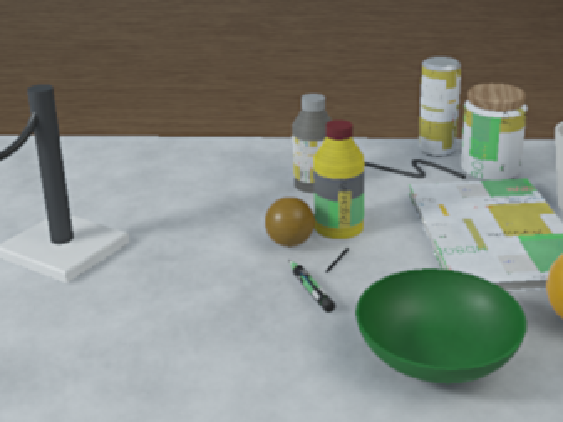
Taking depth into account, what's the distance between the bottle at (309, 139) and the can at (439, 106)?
around 207 millimetres
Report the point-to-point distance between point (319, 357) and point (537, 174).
around 476 millimetres
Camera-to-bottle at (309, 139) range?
around 984 millimetres
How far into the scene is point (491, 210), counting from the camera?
around 936 millimetres
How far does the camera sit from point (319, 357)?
around 731 millimetres
